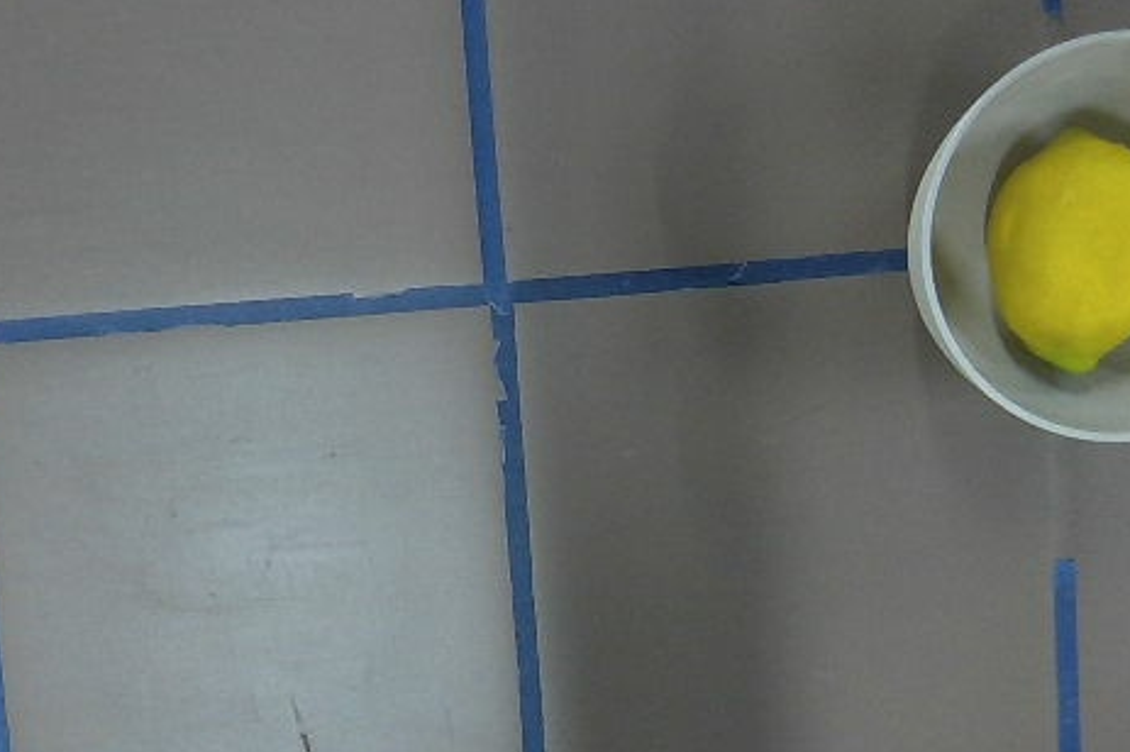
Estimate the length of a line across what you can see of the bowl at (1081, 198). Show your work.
Actual size ≈ 14.8 cm
Endpoints: (1081, 37), (1081, 438)
Apparent size = 438 − 37 = 401 px
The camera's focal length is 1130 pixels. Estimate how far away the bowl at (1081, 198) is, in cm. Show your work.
Depth = focal length × actual size / apparent size = 1130 × 14.8 / 401 = 41.7 cm
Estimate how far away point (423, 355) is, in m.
0.489
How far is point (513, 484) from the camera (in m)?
0.496
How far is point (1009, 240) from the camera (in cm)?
44.6
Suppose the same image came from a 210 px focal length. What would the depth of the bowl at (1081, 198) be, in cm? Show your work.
Depth = focal length × actual size / apparent size = 210 × 14.8 / 401 = 7.8 cm
